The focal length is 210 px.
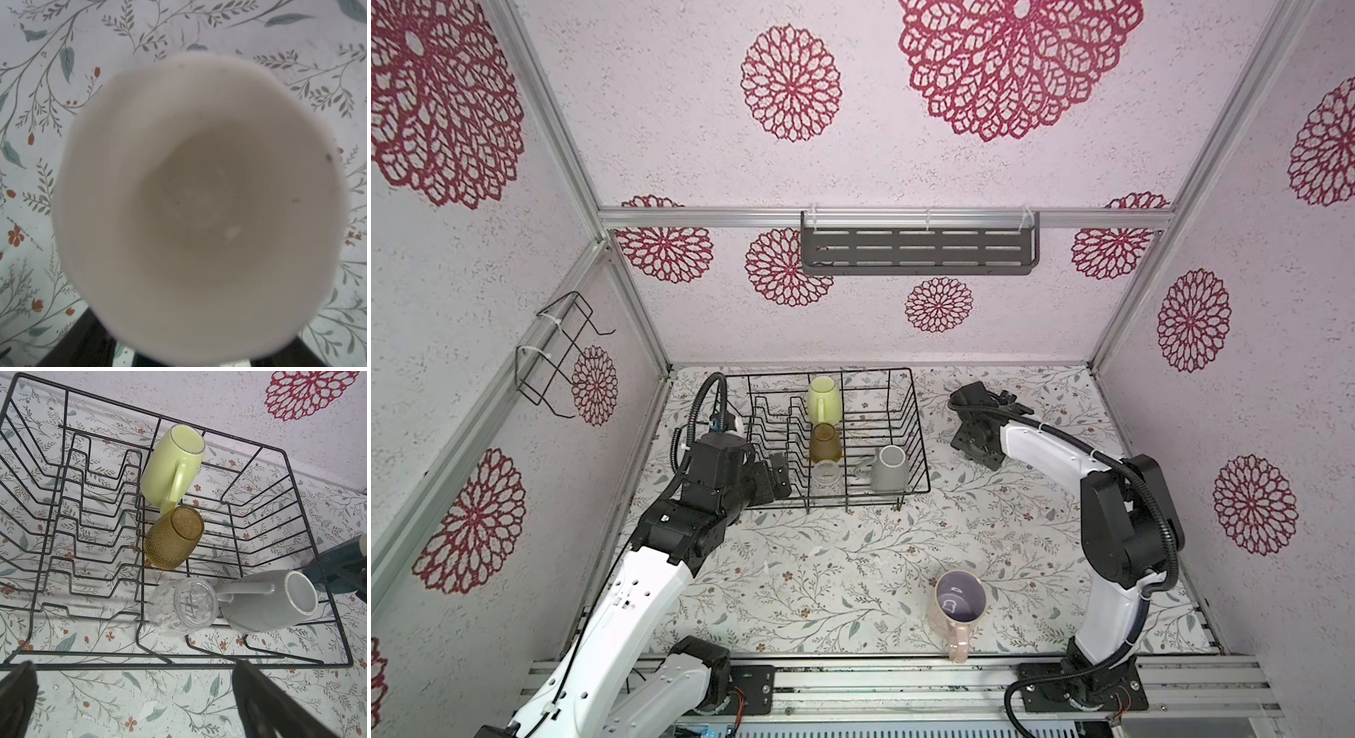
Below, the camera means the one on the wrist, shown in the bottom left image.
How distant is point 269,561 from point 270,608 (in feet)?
0.588

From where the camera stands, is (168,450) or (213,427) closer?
(168,450)

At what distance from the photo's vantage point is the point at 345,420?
604 millimetres

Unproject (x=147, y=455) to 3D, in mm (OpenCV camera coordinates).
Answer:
(-71, -180, 403)

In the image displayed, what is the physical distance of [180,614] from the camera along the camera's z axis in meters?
0.239

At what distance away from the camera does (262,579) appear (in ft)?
1.022

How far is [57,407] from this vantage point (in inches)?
15.15

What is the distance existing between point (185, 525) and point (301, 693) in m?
0.340

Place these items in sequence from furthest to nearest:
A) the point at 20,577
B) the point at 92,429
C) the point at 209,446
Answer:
the point at 209,446
the point at 92,429
the point at 20,577

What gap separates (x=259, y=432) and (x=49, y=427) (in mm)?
511

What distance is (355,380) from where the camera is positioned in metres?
0.523

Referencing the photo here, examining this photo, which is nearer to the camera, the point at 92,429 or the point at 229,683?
the point at 229,683

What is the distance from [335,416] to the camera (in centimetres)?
59.1

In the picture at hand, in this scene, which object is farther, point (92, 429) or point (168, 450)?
point (92, 429)

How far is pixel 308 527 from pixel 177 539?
21.8 centimetres

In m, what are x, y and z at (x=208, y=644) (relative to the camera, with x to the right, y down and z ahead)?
(0.035, 0.136, 0.356)

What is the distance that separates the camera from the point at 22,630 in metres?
0.236

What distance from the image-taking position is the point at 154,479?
333mm

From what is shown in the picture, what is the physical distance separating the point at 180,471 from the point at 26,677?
11.25 inches

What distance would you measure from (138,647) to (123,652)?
0.103 ft

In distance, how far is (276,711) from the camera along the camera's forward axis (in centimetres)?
7.6

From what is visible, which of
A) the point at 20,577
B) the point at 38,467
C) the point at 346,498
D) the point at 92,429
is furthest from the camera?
the point at 346,498

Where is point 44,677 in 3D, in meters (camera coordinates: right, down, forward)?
(-0.172, 0.144, 0.232)
